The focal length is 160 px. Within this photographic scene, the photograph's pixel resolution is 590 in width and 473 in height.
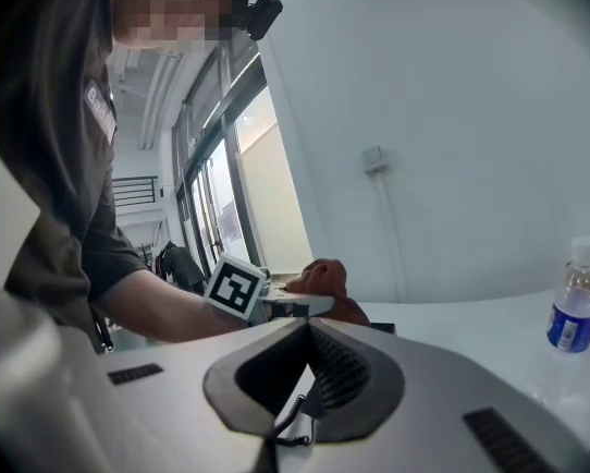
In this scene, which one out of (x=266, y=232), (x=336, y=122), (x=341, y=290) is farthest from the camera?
(x=266, y=232)

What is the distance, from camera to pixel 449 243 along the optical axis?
0.41m

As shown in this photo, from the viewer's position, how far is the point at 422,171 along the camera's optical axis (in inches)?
16.90

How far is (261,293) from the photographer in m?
0.22

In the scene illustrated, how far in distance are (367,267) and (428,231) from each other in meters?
0.26

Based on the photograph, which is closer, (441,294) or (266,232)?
(441,294)

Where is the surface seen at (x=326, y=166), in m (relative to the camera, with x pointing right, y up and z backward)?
(0.128, 0.295, -0.650)

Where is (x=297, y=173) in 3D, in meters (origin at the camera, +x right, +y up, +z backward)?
(0.011, 0.287, -0.727)

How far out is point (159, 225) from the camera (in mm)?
3513

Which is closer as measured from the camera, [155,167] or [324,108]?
[324,108]

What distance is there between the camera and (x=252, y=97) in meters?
1.31

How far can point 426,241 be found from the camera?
457mm

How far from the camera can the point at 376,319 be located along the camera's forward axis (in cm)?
43.2

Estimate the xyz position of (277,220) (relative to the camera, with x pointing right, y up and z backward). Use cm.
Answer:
(-14.9, 13.0, -135.0)

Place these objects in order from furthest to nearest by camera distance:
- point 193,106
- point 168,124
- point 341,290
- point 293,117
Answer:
point 168,124 > point 193,106 > point 293,117 > point 341,290

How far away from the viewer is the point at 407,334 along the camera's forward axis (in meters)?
0.32

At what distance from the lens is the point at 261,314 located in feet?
0.68

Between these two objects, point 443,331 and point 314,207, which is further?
point 314,207

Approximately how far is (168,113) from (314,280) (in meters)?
4.96

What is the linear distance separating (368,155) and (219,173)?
1847 millimetres

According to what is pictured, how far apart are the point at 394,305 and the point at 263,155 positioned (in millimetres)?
1406

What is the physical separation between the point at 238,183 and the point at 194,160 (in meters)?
1.24

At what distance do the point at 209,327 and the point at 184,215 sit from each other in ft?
12.26
